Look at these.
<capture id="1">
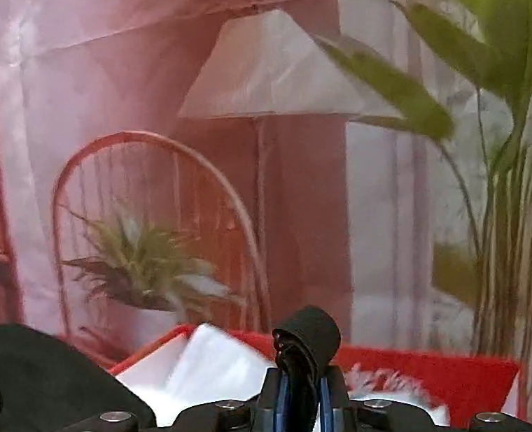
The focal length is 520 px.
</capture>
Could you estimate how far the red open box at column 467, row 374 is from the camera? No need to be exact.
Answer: Around 37 centimetres.
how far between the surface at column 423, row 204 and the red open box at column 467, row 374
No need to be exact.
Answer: Around 21 centimetres.
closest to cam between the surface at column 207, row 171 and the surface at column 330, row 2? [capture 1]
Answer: The surface at column 330, row 2.
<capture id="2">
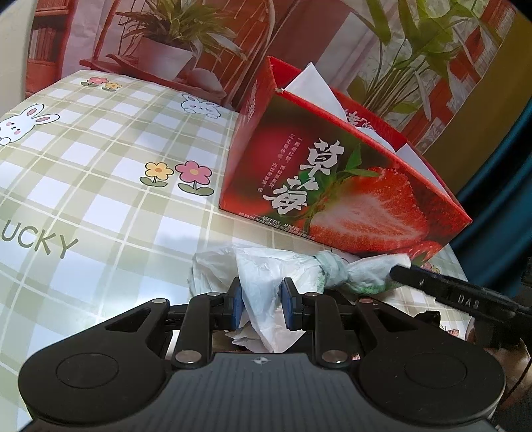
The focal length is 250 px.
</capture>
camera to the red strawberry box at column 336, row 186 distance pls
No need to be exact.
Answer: Around 21 centimetres.
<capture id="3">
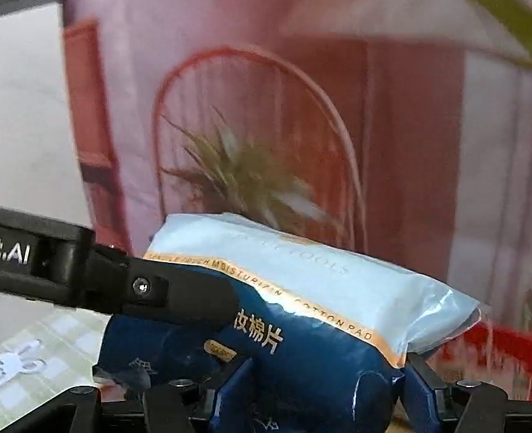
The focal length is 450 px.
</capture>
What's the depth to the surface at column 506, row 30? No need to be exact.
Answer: Around 35 centimetres.
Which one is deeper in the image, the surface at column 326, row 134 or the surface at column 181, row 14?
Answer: The surface at column 181, row 14.
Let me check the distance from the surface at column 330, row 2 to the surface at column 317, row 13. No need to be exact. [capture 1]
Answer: Around 2 centimetres.
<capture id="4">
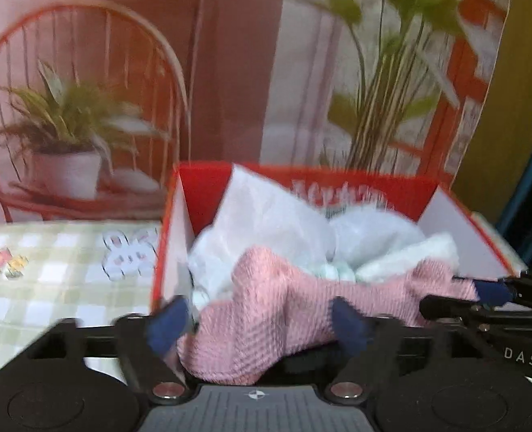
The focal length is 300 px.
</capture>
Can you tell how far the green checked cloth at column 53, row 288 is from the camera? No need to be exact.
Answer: Around 27 centimetres.
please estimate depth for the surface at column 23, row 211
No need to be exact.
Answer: Around 45 centimetres.
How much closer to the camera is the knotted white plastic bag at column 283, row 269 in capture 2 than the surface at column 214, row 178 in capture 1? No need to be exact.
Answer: 51 centimetres.
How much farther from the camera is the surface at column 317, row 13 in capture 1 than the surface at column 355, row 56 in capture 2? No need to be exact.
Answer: 13 centimetres.
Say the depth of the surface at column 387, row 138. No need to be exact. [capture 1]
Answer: Around 54 centimetres.
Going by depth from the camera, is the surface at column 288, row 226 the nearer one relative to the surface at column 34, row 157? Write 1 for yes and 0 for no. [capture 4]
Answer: 1
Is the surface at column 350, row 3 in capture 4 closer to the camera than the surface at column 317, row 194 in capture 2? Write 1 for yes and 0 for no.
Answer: 0
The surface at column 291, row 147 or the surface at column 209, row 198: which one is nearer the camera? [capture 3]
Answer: The surface at column 291, row 147.
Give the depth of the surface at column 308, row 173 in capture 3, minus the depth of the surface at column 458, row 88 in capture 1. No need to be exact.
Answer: 8 centimetres.
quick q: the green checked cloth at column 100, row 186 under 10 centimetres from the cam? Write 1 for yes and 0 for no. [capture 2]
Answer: 0
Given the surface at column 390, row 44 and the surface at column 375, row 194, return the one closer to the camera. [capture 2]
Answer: The surface at column 375, row 194.
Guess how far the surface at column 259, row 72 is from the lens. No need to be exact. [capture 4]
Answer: Around 37 centimetres.
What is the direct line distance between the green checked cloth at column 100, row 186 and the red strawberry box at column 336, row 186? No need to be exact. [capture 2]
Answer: Around 21 centimetres.
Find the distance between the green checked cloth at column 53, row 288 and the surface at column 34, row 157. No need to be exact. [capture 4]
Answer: Around 27 centimetres.
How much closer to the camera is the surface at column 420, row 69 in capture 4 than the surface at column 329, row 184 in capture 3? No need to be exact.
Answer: 19 centimetres.
